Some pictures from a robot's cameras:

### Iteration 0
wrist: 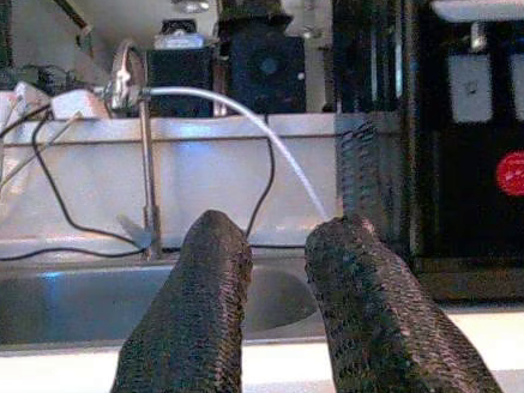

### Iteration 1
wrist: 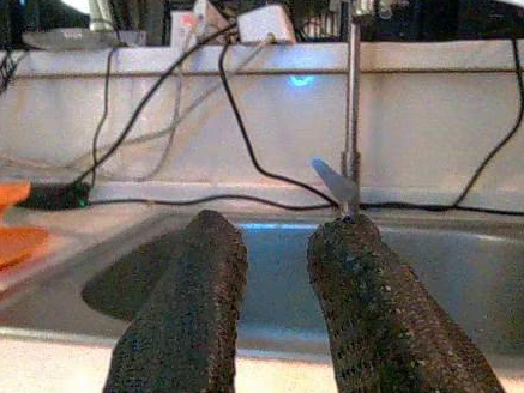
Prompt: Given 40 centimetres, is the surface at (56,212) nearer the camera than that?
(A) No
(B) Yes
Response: A

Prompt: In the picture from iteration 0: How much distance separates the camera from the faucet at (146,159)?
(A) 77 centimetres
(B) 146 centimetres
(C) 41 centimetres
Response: A

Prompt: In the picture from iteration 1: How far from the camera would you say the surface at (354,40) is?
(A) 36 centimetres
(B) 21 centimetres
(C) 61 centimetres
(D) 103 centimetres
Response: C

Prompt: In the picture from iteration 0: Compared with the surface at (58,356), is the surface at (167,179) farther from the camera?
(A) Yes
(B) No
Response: A

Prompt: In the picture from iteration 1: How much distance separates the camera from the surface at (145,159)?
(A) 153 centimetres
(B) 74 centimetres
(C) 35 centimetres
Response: B

